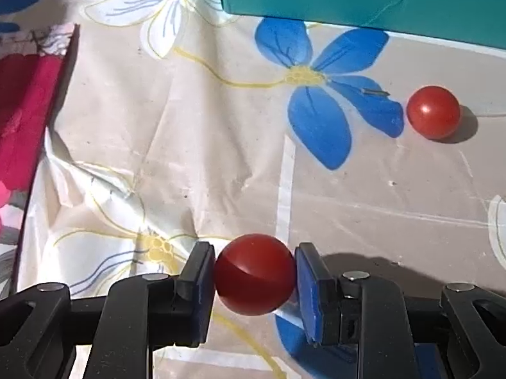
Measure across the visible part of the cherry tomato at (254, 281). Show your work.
Real size ≈ 2.5 cm
Endpoints: (254, 233), (254, 315)
Size in pixels = 315 - 233 = 82 px
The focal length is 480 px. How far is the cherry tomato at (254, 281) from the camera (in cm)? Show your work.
Distance = focal length * real size / size in pixels = 480 * 2.5 / 82 = 14.6 cm
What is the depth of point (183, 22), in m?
0.265
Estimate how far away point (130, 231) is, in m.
0.198
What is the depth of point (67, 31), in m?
0.268
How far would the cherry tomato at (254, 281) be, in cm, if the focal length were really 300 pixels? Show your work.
Distance = focal length * real size / size in pixels = 300 * 2.5 / 82 = 9.1 cm
